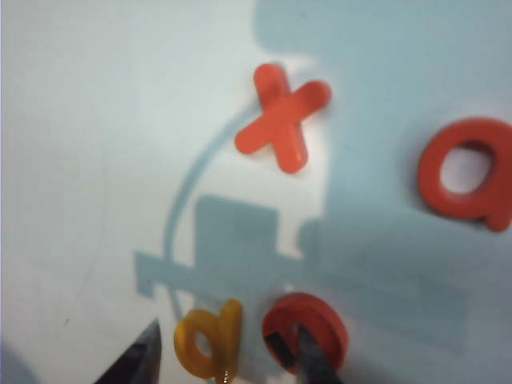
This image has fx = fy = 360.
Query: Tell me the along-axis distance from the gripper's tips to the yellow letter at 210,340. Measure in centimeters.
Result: 1.6
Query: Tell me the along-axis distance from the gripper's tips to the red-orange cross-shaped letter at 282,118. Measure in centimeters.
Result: 2.5
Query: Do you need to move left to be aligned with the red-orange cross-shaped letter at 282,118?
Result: no
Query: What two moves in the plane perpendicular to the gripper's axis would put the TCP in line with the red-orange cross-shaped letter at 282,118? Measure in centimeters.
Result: right 1.4; up 5.0
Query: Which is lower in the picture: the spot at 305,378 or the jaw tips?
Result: the spot at 305,378
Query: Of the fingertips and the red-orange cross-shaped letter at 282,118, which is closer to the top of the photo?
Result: the red-orange cross-shaped letter at 282,118
